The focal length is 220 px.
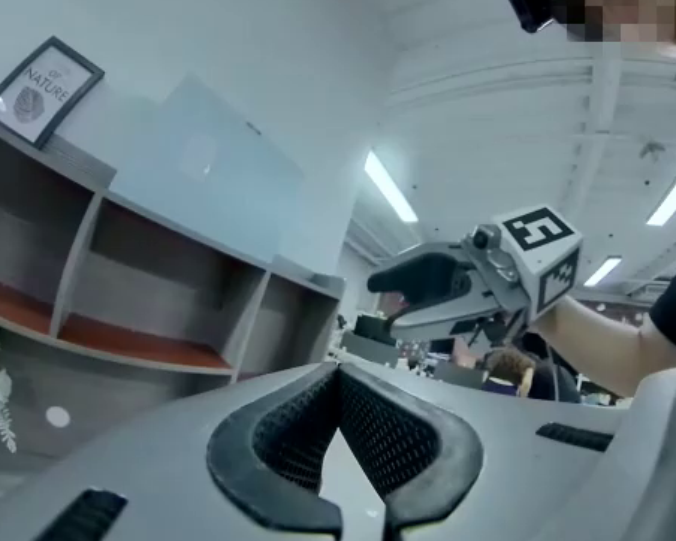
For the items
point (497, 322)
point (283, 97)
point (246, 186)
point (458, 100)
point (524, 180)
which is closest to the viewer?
point (497, 322)

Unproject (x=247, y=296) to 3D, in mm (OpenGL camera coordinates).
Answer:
(-185, -55, -444)

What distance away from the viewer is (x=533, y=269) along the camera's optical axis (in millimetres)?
149

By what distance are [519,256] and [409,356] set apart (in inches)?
104.78

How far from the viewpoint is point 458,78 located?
45.69 inches

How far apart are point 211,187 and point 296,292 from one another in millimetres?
408

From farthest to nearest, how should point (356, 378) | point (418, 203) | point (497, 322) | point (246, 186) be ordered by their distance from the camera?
point (418, 203) > point (246, 186) > point (497, 322) > point (356, 378)

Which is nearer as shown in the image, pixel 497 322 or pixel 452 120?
pixel 497 322

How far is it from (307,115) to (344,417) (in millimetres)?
769

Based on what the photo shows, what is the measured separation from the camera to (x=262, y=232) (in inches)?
17.44

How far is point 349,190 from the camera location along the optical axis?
0.823 meters

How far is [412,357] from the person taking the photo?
2525mm

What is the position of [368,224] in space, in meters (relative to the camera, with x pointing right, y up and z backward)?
(0.525, 0.774, -3.771)

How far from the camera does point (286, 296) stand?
65.3 centimetres

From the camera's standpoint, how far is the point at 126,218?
1.044 ft

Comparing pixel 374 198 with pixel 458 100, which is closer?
pixel 458 100

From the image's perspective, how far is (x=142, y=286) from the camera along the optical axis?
0.359m

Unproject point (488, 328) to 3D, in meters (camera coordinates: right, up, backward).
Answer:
(0.143, -0.056, -0.192)

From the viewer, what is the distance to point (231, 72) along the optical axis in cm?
40.8

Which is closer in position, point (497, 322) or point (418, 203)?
point (497, 322)

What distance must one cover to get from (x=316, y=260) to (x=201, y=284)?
0.366m

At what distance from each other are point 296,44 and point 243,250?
28.00 inches

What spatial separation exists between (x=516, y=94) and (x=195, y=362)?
7.203ft
